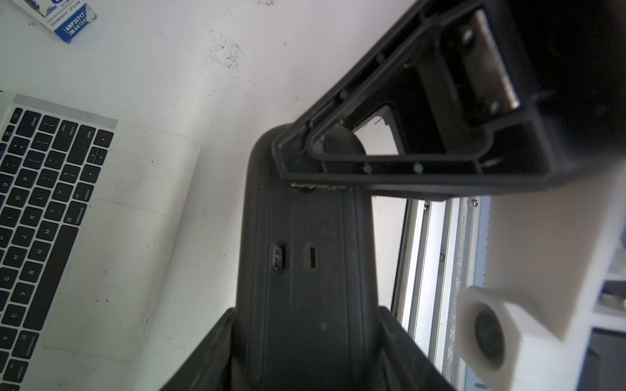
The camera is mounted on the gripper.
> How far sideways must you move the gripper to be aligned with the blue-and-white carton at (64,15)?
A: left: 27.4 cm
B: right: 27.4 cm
A
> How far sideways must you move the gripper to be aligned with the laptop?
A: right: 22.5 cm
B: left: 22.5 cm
B
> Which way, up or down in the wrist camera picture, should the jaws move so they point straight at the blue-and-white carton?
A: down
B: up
B
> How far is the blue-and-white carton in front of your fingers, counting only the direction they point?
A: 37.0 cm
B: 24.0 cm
B
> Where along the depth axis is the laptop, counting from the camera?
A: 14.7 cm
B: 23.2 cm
B
